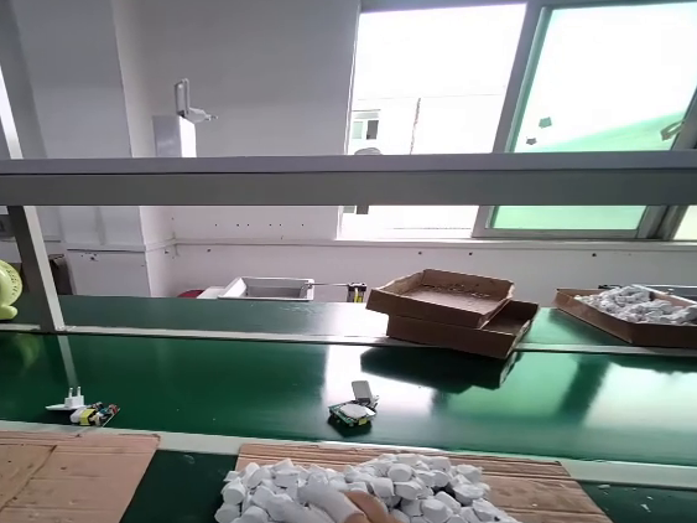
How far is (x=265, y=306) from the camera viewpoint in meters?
1.175

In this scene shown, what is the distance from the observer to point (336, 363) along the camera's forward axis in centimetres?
267.7

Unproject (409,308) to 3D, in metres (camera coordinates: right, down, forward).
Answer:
(0.130, 0.145, 0.913)

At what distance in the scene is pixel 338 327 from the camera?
45.39 inches

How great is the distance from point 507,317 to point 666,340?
39.8 cm

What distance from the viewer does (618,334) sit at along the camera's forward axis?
105.5 centimetres

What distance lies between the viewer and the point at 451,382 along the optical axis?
916 mm

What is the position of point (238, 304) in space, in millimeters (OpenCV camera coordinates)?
(-359, 184, 1222)

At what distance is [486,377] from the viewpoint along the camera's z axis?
87.3 cm

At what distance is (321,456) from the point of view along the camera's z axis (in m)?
0.443

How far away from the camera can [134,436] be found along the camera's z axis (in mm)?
428

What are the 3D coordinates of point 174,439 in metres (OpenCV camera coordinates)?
(-0.223, 0.308, 0.433)

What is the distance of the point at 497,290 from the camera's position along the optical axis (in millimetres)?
1185
